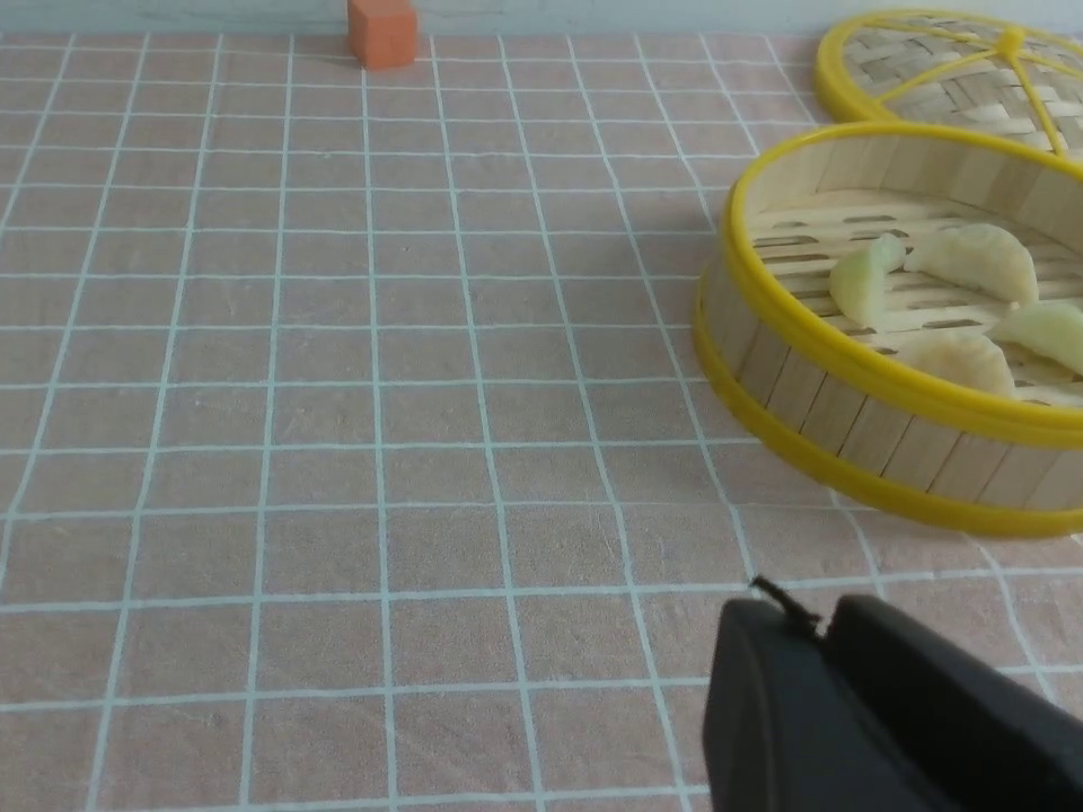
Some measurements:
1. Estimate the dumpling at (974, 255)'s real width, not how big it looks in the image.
3.1 centimetres
